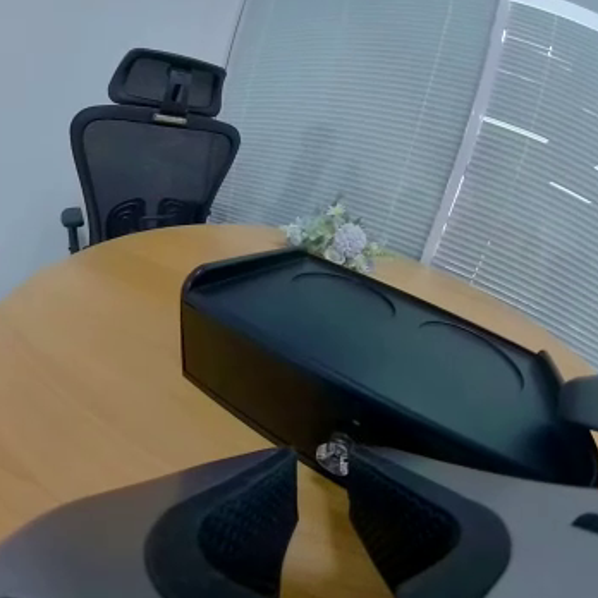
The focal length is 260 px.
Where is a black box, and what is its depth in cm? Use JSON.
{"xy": [372, 344], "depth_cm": 14.5}
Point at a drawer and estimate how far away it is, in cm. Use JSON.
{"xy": [262, 392], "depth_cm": 13.6}
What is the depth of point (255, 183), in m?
1.039
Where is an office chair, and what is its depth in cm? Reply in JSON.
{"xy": [153, 148], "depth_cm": 58.6}
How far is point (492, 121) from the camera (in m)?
0.590
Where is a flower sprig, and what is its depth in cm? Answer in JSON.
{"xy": [332, 237], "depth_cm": 47.8}
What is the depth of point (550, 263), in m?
0.657
